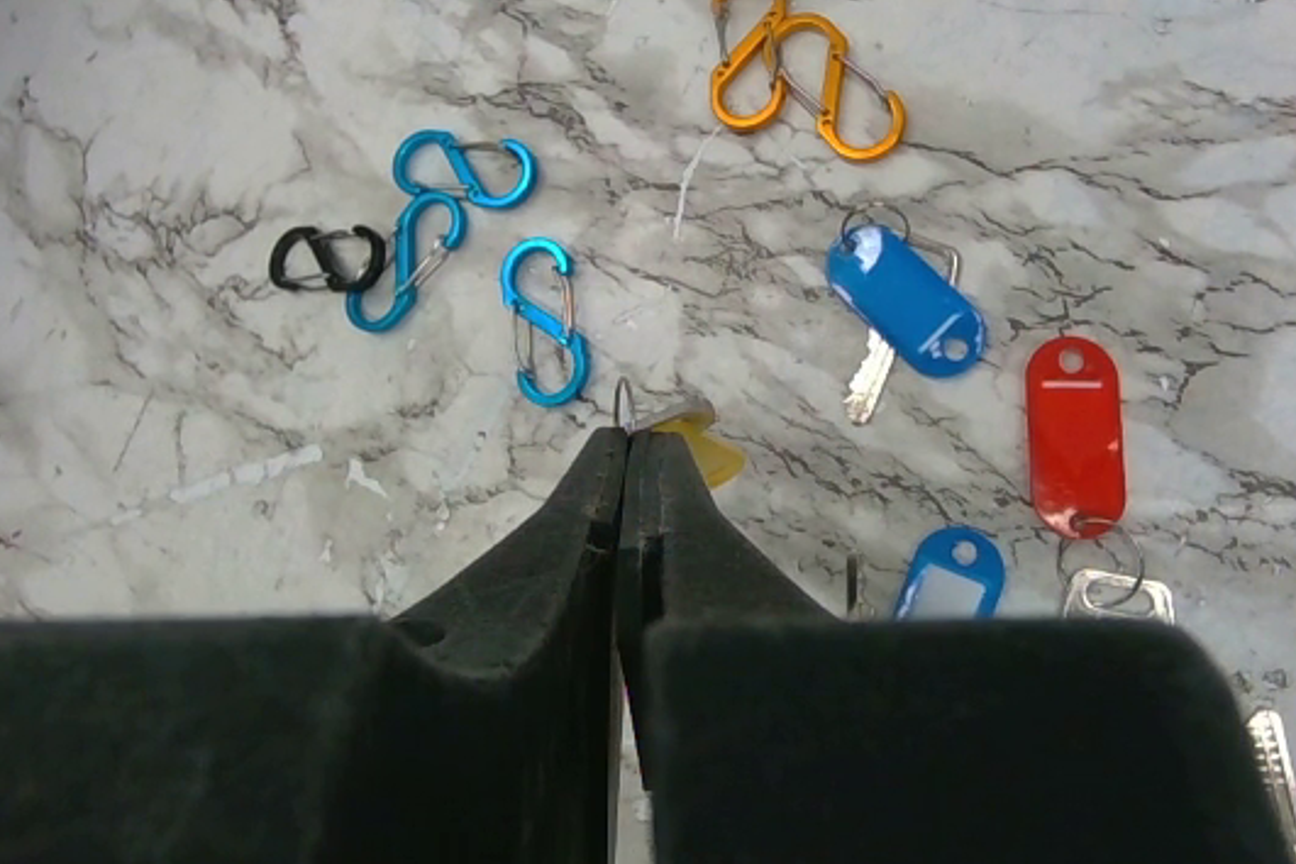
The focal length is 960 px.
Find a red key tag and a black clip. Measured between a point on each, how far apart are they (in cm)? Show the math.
Red key tag: at (1072, 374), depth: about 23.4 cm
Black clip: at (318, 240), depth: about 32.0 cm
Gap across the image: about 22.1 cm
Depth gap = 32.0 - 23.4 = 8.6 cm
Straight-line distance = sqrt(gap across the image^2 + depth gap^2) = sqrt(22.1^2 + 8.6^2) = 23.7 cm
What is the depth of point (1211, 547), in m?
0.22
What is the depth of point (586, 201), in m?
0.29
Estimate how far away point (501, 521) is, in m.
0.28
